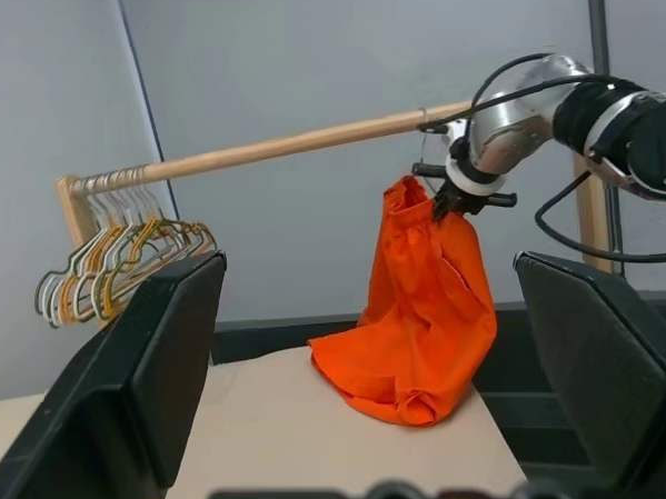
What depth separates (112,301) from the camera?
59.5 centimetres

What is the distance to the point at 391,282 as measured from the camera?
2.076 ft

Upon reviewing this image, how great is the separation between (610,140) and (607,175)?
1.08 inches

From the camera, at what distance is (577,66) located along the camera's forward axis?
375mm

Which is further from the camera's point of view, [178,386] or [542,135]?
[542,135]

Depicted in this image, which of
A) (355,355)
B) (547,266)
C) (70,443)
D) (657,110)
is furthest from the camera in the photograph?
(355,355)

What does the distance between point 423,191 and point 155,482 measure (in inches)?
21.93

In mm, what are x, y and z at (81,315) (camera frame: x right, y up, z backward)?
(-338, -88, -588)

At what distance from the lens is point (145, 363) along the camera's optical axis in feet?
0.21

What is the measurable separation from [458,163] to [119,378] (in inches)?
17.90

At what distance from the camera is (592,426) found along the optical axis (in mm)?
76

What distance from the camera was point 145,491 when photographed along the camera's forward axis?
0.07m

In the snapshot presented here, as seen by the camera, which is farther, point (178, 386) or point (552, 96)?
point (552, 96)

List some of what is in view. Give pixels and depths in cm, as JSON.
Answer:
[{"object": "wooden rail", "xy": [275, 150], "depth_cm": 66.3}]

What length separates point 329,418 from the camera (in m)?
0.50

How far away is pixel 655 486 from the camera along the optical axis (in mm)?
64

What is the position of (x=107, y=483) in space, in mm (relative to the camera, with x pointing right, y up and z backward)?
(-34, -35, -66)

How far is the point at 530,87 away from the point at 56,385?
1.375ft
